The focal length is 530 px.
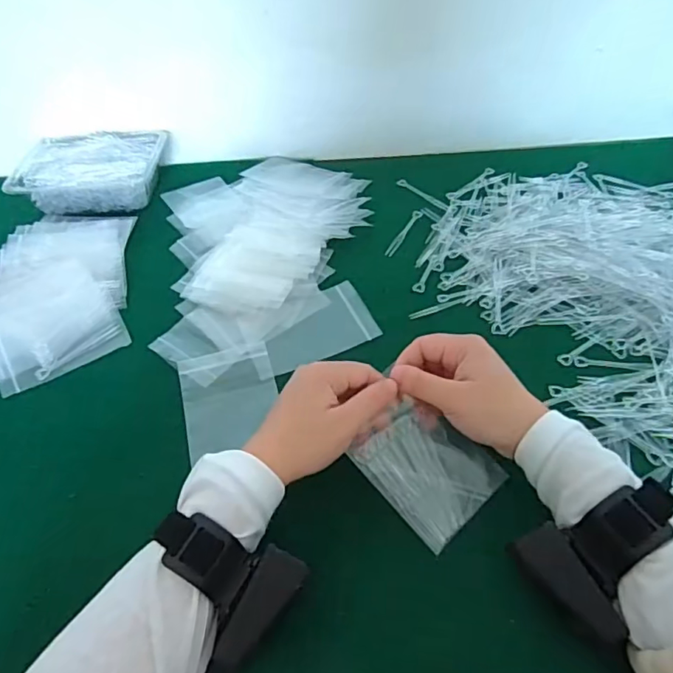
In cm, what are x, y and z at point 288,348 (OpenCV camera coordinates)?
(-4.5, 1.1, 49.9)

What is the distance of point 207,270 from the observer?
0.55 metres

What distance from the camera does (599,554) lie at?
33.6 centimetres

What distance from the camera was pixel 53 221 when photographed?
63.9cm

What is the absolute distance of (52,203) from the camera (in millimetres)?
635

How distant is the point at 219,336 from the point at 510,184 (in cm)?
38.6

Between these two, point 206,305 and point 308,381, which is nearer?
point 308,381

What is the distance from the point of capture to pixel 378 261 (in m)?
0.57

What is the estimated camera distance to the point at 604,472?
33.5 centimetres

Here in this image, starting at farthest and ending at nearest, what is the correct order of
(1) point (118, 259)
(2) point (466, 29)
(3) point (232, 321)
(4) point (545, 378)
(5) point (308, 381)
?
(2) point (466, 29), (1) point (118, 259), (3) point (232, 321), (4) point (545, 378), (5) point (308, 381)

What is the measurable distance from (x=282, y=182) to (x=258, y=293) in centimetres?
20.2

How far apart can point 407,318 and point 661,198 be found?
33.6cm

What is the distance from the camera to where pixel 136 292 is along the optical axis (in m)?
0.55

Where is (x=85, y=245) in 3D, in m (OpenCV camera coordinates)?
(-0.275, -0.099, 0.577)

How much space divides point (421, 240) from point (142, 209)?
0.34 metres

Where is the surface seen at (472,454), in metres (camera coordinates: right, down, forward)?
(0.101, 0.087, 0.400)

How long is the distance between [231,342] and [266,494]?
19.3 cm

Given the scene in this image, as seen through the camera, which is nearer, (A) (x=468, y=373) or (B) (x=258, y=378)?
(A) (x=468, y=373)

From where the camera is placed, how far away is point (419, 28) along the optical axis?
2.760ft

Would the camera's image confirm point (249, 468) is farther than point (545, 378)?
No

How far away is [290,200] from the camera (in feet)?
2.06

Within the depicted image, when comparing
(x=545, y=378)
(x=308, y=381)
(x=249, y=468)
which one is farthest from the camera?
(x=545, y=378)

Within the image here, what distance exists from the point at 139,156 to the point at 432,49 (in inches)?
19.68
